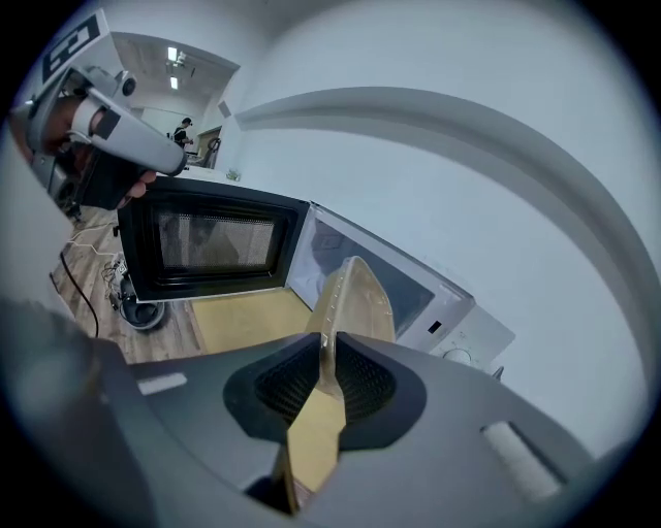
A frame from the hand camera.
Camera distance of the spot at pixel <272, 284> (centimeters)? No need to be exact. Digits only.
39

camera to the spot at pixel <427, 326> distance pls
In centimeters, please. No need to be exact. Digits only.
21

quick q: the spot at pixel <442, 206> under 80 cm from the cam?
yes

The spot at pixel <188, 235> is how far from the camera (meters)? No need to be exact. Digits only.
0.21

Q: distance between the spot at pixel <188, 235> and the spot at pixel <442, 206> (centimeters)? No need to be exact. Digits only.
73

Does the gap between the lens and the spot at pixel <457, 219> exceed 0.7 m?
no

